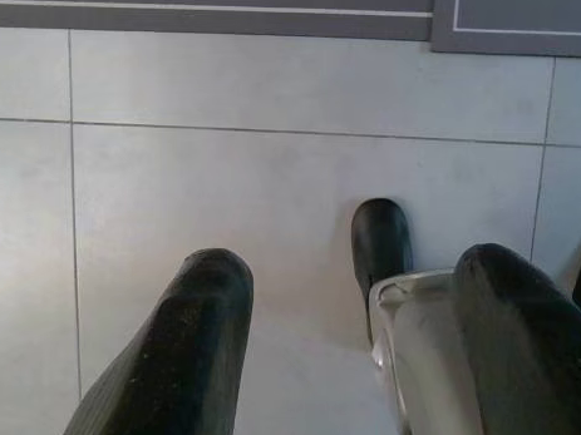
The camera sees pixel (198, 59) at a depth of 24.1 inches.
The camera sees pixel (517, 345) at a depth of 2.7 inches.
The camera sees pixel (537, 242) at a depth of 23.7 inches.
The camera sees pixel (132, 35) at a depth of 24.2 inches.
